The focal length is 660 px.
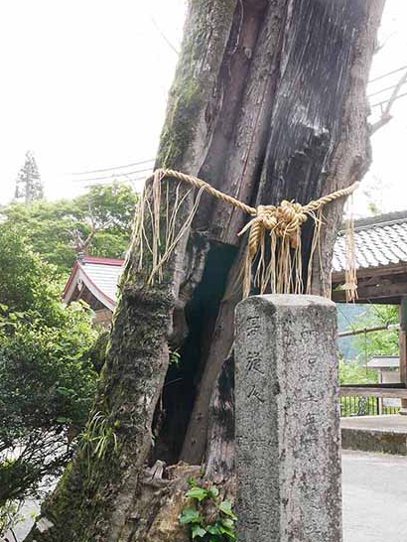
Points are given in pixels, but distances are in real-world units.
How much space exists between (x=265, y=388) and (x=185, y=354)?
1.31 meters

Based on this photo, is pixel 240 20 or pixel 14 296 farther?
pixel 14 296

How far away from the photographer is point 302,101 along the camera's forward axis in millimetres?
3579

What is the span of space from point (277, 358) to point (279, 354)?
0.06 feet

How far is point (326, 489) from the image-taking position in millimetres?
2746

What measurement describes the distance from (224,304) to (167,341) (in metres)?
0.48

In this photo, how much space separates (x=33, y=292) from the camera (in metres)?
4.76

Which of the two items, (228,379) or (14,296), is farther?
(14,296)

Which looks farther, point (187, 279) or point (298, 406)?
point (187, 279)

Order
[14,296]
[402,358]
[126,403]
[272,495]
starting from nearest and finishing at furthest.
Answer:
[272,495] < [126,403] < [14,296] < [402,358]

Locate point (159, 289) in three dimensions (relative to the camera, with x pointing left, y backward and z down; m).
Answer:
(0.23, -3.49, 0.10)

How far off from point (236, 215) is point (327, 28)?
44.0 inches

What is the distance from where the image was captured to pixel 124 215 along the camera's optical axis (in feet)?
97.8

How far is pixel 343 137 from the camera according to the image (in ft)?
12.2

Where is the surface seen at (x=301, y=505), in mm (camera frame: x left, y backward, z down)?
(-396, -2671, 951)

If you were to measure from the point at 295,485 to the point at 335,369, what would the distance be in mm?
513

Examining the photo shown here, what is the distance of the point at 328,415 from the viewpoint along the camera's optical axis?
2.79 meters

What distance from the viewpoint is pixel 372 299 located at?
1464 centimetres

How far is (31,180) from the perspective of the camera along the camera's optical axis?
55.7m

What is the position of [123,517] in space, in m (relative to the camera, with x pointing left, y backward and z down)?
(0.39, -3.26, 1.22)

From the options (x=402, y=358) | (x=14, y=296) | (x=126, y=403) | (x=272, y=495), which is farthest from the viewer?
(x=402, y=358)

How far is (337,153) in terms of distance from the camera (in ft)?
12.1

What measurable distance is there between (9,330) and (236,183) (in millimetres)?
1928
